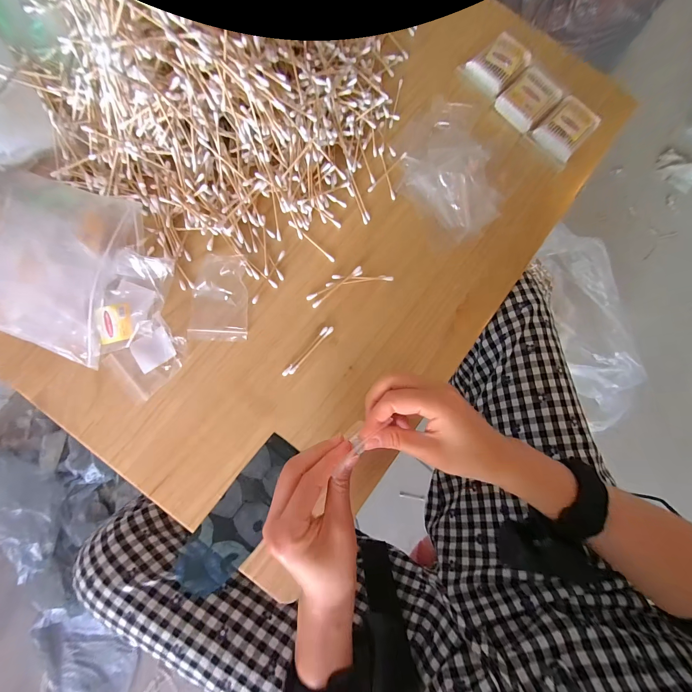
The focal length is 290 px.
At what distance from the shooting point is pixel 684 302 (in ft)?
3.772

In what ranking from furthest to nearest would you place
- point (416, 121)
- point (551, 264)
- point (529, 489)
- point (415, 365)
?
point (551, 264), point (416, 121), point (415, 365), point (529, 489)

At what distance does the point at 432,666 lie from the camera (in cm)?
27.2

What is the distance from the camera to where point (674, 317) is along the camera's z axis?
1156 millimetres

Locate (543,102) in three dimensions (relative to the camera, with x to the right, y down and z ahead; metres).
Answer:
(0.256, -0.316, 0.383)

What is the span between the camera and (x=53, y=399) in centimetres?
31.3

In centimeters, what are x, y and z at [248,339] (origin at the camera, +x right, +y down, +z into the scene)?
(-10.9, -0.7, 33.1)

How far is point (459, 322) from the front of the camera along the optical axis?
0.353 metres

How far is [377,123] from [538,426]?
0.414 m

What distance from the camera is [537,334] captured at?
351 mm

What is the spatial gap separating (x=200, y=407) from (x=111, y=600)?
0.204m

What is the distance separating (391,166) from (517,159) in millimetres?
168

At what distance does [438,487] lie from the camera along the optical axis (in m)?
0.398

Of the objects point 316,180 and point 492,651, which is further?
point 316,180

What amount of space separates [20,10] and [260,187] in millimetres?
354

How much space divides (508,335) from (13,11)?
0.694 meters

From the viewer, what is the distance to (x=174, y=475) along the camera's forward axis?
0.316m

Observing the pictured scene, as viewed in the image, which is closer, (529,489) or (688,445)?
(529,489)

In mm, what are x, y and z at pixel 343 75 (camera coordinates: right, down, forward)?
(-3, -313, 340)

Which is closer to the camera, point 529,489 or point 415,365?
point 529,489

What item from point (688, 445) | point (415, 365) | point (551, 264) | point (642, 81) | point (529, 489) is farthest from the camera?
point (642, 81)

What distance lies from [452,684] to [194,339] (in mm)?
399

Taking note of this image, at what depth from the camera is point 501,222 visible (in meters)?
0.375
